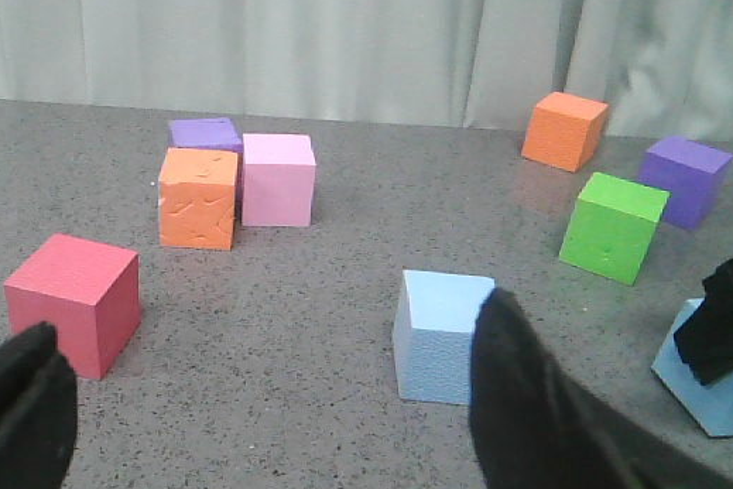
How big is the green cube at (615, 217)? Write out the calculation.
Real size ≈ 8.1 cm
Opposite edges: (596, 274), (628, 181)
Size in the image = √((628 - 596)² + (274 - 181)²) = 98 px
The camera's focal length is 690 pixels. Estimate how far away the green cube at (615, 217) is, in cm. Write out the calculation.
Depth = focal length · real size / size in the image = 690 · 8.1 / 98 = 57.0 cm
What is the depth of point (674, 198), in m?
0.65
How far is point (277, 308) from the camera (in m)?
0.51
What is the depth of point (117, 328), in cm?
44.8
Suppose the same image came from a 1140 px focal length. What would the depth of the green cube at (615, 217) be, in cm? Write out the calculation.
Depth = focal length · real size / size in the image = 1140 · 8.1 / 98 = 94.2 cm
